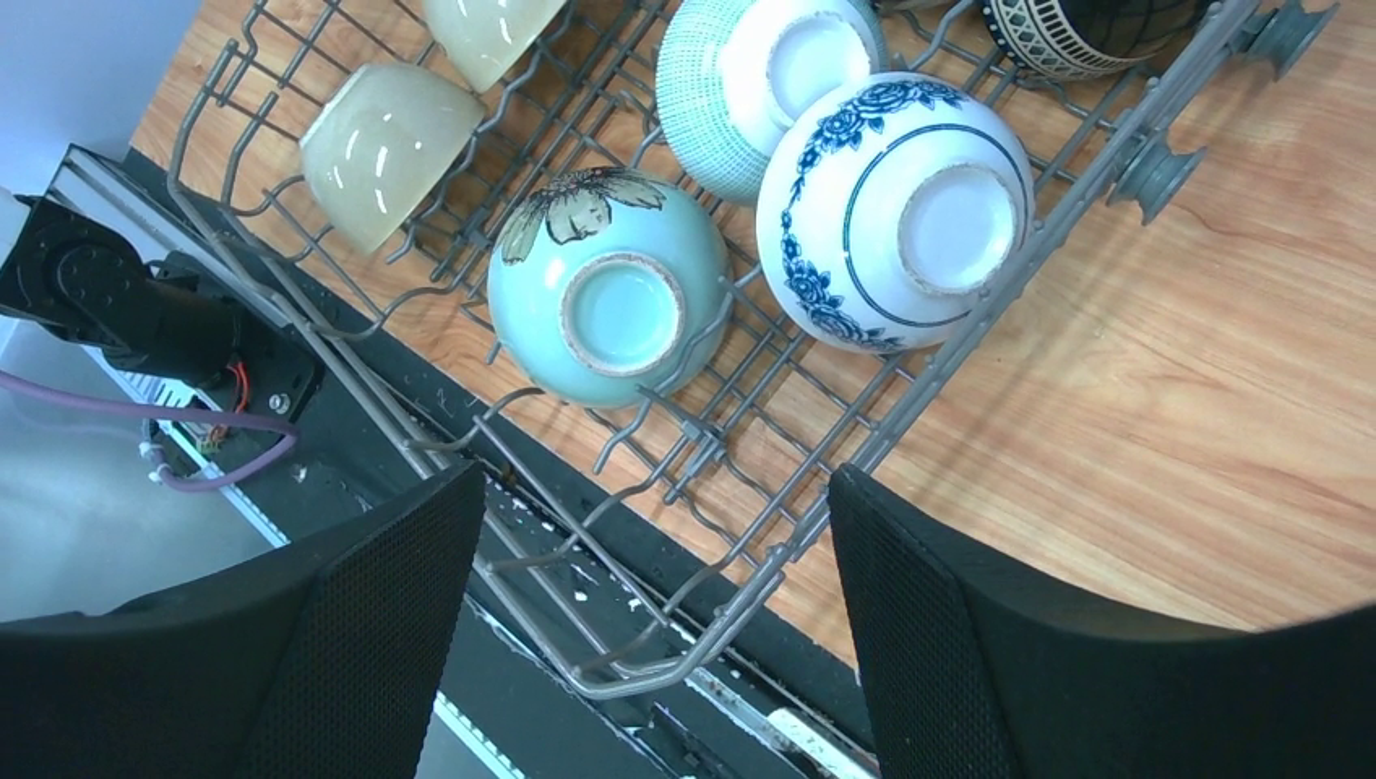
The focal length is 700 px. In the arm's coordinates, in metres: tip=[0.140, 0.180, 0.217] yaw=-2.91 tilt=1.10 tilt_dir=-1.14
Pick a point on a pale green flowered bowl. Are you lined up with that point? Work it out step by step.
Pale green flowered bowl: pixel (609, 307)
Spot straight below the gripper: (826, 504)
Offset right in the picture ≈ -0.070 m
Offset up in the picture ≈ 0.078 m
Picture right, in the arm's axes = (cos(yaw), sin(yaw)) = (cos(-2.91), sin(-2.91)) = (-0.973, -0.230)
Picture up, in the arm's axes = (-sin(yaw), cos(yaw)) = (0.230, -0.973)
Move = offset right × picture right + offset up × picture up = -0.070 × (-0.973, -0.230) + 0.078 × (0.230, -0.973) = (0.086, -0.060) m
New position = tip + move = (0.140, 0.180) + (0.086, -0.060) = (0.226, 0.120) m
Length of the move = √(0.086² + (-0.060)²) = 0.105 m
Lined up (within 0.02 m)? 0.105 ≥ 0.02, so no
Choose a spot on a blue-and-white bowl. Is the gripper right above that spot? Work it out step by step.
Blue-and-white bowl: pixel (899, 208)
Spot straight below the gripper: (826, 504)
Offset right in the picture ≈ 0.047 m
Offset up in the picture ≈ 0.100 m
Picture right, in the arm's axes = (cos(yaw), sin(yaw)) = (cos(-2.91), sin(-2.91)) = (-0.973, -0.230)
Picture up, in the arm's axes = (-sin(yaw), cos(yaw)) = (0.230, -0.973)
Move = offset right × picture right + offset up × picture up = 0.047 × (-0.973, -0.230) + 0.100 × (0.230, -0.973) = (-0.023, -0.108) m
New position = tip + move = (0.140, 0.180) + (-0.023, -0.108) = (0.117, 0.072) m
Length of the move = √((-0.023)² + (-0.108)²) = 0.110 m
Lined up (within 0.02 m)? 0.110 ≥ 0.02, so no
